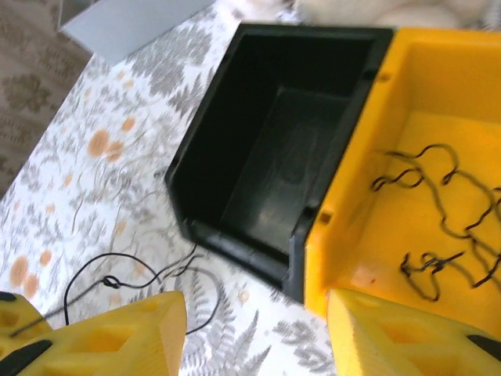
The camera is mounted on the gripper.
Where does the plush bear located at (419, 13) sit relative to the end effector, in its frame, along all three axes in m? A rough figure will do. 0.11 to the right; 0.09 up; 0.17 forward
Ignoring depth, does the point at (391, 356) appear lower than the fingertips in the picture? yes
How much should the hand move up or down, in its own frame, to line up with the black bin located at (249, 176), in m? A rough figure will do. 0.04 down
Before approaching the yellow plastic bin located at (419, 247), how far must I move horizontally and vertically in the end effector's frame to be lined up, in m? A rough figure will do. 0.11 to the right; 0.05 down
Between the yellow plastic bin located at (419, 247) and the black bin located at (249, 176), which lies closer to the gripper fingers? yellow plastic bin
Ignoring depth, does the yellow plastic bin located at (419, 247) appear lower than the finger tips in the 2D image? no
